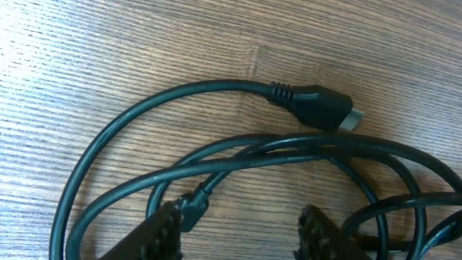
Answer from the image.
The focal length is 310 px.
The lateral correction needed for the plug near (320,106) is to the right.
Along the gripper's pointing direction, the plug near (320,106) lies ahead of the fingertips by 6.9 cm.
